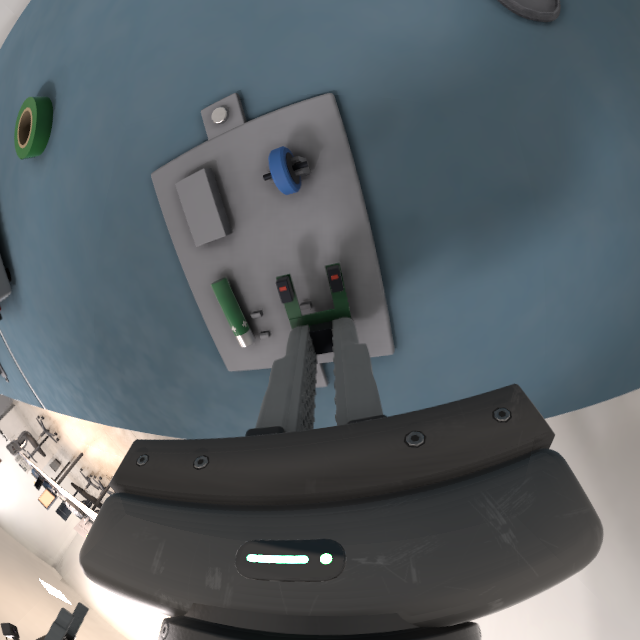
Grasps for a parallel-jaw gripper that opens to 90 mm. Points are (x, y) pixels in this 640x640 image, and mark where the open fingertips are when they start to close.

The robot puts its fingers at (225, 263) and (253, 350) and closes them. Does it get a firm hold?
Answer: Yes

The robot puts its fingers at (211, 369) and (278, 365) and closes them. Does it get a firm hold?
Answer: No

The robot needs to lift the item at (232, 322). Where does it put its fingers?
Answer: [[216, 315], [257, 304]]

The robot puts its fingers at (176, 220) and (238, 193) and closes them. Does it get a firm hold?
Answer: Yes

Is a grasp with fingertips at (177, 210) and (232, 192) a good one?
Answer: Yes

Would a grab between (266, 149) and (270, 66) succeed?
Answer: No

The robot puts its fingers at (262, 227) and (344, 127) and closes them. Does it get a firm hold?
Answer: Yes

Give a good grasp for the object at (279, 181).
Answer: [[288, 215], [296, 126]]

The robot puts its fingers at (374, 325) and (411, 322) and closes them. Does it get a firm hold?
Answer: No

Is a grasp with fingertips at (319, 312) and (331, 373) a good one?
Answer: No

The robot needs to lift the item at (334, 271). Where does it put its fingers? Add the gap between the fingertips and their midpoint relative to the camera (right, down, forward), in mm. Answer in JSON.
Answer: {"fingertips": [[313, 277], [366, 264]], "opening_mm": 29, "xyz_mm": [10, -25, 146]}

